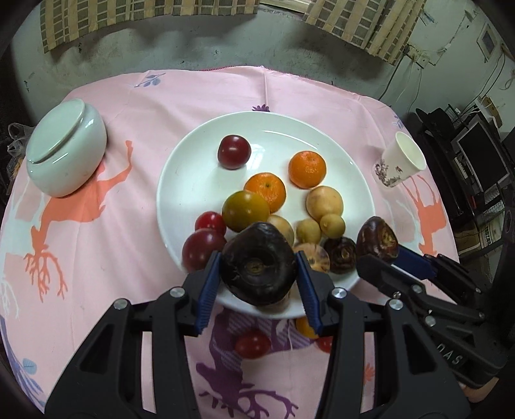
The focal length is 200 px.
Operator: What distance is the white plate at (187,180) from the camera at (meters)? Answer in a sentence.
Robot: In camera coordinates, the white plate at (187,180) has a depth of 0.212 m.
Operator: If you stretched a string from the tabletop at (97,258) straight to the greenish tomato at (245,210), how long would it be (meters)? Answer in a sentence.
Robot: In the real scene, the tabletop at (97,258) and the greenish tomato at (245,210) are separated by 0.174 m, point to point.
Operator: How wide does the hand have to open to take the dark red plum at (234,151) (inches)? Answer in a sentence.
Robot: The estimated width of the dark red plum at (234,151) is 1.5 in.
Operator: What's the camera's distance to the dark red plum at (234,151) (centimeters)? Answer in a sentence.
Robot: The camera is separated from the dark red plum at (234,151) by 21.3 cm.
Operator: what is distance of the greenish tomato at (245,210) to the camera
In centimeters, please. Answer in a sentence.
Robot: The greenish tomato at (245,210) has a depth from the camera of 16.6 cm.
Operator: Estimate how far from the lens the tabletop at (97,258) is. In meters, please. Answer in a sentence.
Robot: The depth of the tabletop at (97,258) is 0.157 m.
